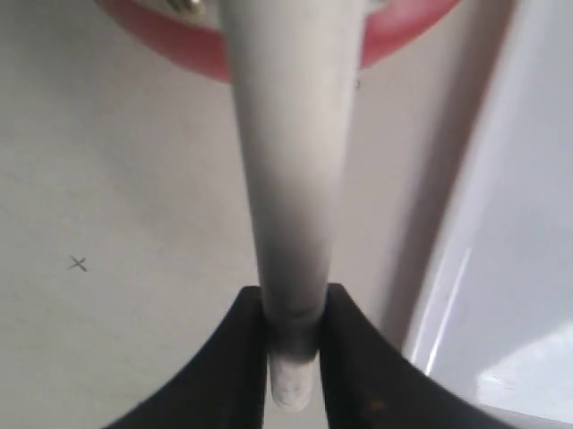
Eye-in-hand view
what is distance of point 549,262 to the camera
[cm] Number only. -> 20.6
From where this photo was taken, how far away is point 45,174? [cm] Number only. -> 20.0
I'd like the distance from the camera to point 375,128. [cm] Number only. -> 19.2
